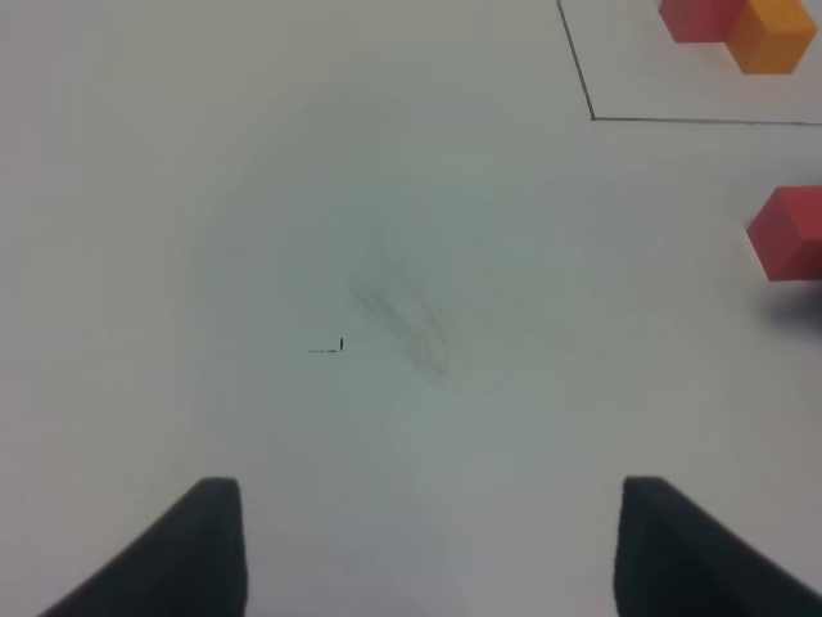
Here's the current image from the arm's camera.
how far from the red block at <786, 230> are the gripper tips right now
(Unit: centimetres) about 40.8 centimeters
